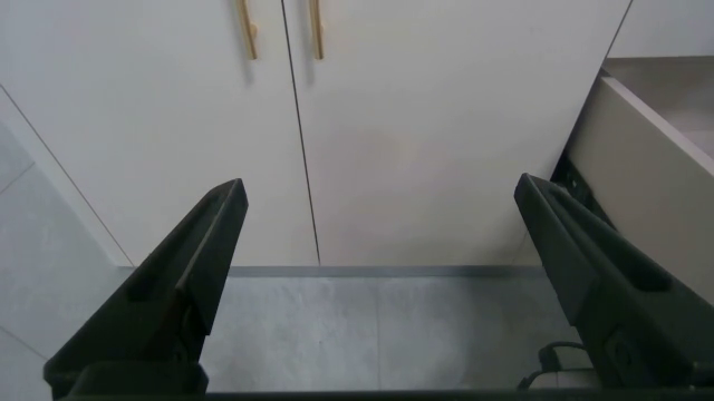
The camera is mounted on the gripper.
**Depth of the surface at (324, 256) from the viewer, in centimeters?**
72 centimeters from the camera.

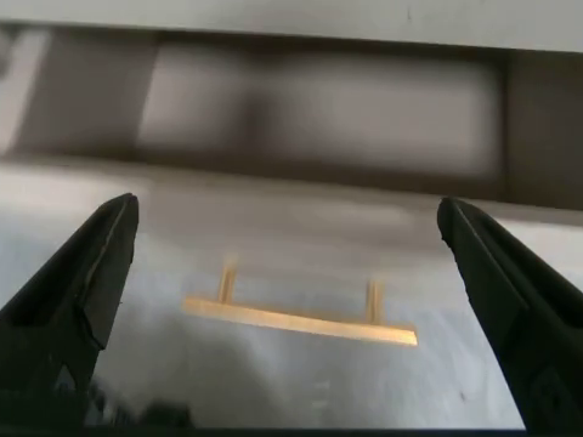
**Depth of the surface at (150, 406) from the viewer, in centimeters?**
62 centimeters from the camera.

